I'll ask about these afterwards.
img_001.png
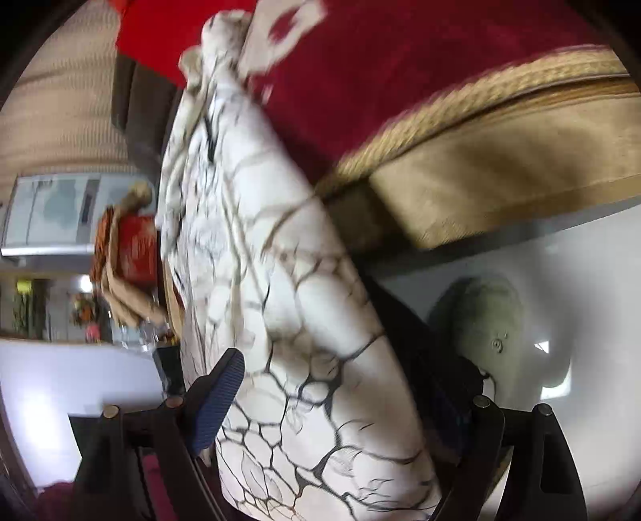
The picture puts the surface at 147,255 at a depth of 77.6 cm.
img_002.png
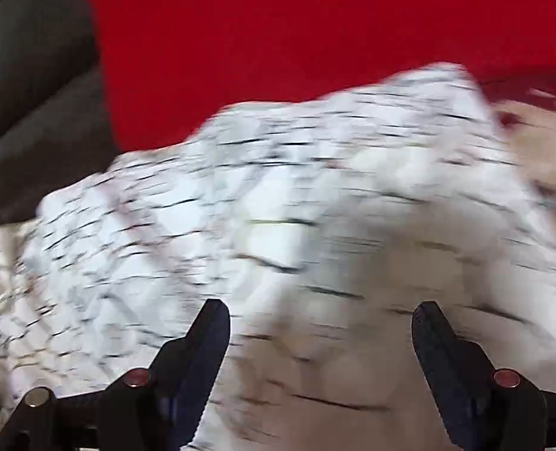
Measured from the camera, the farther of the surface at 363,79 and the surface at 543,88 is the surface at 363,79.
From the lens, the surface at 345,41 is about 30.8 cm away.
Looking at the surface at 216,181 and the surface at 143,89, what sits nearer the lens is the surface at 216,181.
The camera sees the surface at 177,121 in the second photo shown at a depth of 38.0 cm.
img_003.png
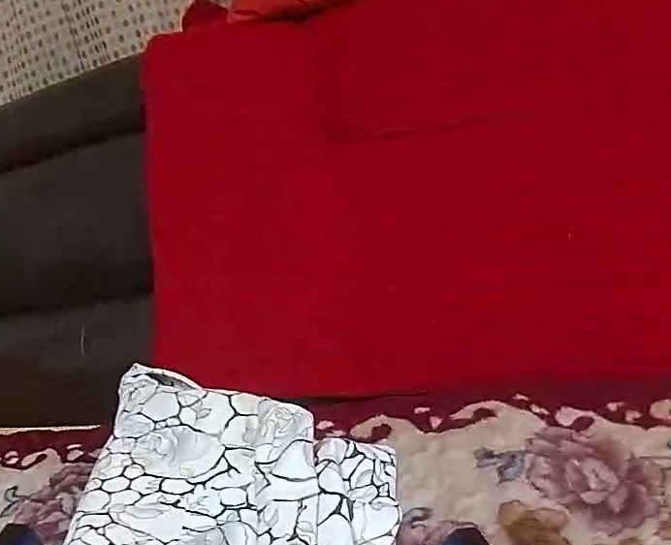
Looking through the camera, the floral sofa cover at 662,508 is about 42.7 cm away.
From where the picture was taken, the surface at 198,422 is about 52.1 cm away.
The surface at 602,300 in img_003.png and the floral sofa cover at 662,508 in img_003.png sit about 24.9 cm from each other.
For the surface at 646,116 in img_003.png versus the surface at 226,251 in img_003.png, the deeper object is the surface at 226,251 in img_003.png.
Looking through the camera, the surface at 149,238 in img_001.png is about 78.9 cm away.
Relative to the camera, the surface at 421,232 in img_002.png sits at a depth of 17.5 cm.
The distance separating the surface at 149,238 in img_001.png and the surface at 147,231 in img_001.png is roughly 3.0 cm.
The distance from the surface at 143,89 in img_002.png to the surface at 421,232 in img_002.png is 34.0 cm.
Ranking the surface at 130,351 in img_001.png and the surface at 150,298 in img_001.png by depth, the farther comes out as the surface at 130,351 in img_001.png.
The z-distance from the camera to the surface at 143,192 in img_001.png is 82.5 cm.
